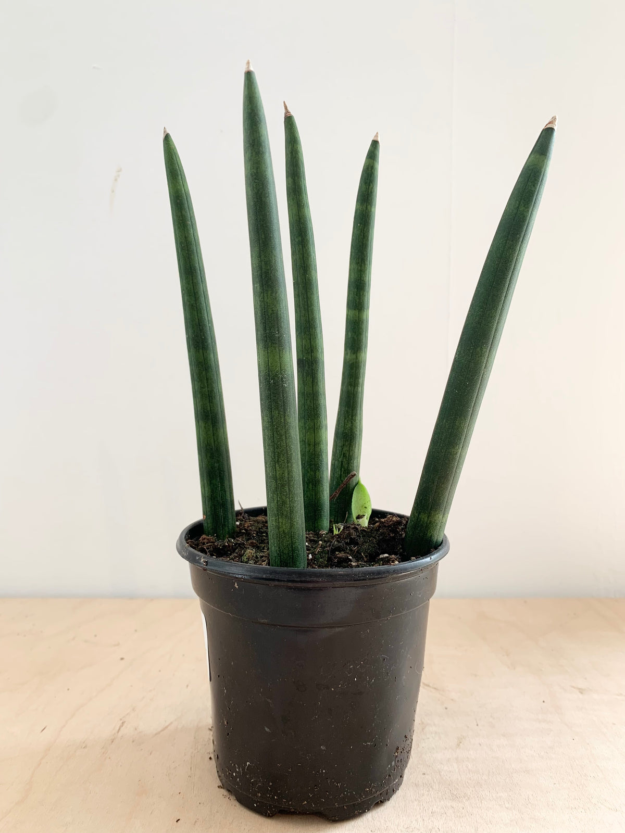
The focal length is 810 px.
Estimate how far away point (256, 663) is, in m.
0.39
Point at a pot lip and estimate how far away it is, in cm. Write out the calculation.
Position in the image: (306, 574)
Edge pixels: (178, 552), (444, 556)
Size in pixels = √((444 − 178)² + (556 − 552)²) = 266 px
True size ≈ 12.1 cm
Distance = focal length × true size ÷ size in pixels = 810 × 12.1 ÷ 266 = 36.8 cm
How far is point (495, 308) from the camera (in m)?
0.38
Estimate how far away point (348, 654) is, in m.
0.38
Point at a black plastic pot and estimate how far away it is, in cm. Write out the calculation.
Position in the image: (312, 677)
Edge pixels: (262, 507), (317, 812)
Size in pixels = √((317 − 262)² + (812 − 507)²) = 310 px
True size ≈ 14.8 cm
Distance = focal length × true size ÷ size in pixels = 810 × 14.8 ÷ 310 = 38.7 cm
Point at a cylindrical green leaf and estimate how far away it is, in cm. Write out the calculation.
Position in the image: (273, 341)
Edge pixels: (252, 70), (289, 566)
Size in pixels = √((289 − 252)² + (566 − 70)²) = 497 px
True size ≈ 22.1 cm
Distance = focal length × true size ÷ size in pixels = 810 × 22.1 ÷ 497 = 36.0 cm
